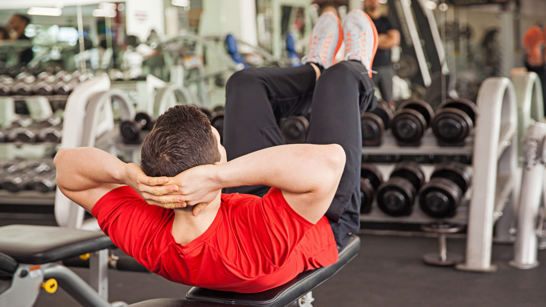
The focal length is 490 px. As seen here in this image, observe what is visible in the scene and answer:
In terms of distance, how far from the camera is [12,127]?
3934 millimetres

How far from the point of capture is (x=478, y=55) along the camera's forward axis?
7523 millimetres

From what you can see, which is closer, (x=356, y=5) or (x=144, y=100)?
(x=144, y=100)

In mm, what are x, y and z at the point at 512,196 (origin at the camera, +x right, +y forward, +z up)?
(1393, 2873, -249)

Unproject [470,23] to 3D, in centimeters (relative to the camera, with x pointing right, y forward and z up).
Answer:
(297, 743, 196)

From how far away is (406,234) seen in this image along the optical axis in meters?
3.34

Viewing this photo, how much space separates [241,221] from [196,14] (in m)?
6.65

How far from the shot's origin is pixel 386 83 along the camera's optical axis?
14.3ft

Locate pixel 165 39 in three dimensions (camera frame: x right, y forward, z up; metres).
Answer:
(-1.44, 6.59, 1.52)

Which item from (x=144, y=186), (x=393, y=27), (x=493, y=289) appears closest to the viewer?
(x=144, y=186)

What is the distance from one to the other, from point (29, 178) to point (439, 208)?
9.92 ft

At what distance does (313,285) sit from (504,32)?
24.0 ft

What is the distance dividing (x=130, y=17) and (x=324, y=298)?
477 cm

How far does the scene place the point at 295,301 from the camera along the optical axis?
1.18 metres

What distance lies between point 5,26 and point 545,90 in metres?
5.11

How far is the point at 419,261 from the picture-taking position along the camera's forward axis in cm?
272

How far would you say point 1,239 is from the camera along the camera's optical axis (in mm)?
1481

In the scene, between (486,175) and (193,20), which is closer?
(486,175)

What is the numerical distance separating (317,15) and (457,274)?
5584 mm

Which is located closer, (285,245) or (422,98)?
(285,245)

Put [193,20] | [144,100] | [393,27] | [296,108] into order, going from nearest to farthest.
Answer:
[296,108] < [393,27] < [144,100] < [193,20]

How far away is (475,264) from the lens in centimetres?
247

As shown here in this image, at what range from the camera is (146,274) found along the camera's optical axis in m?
2.67
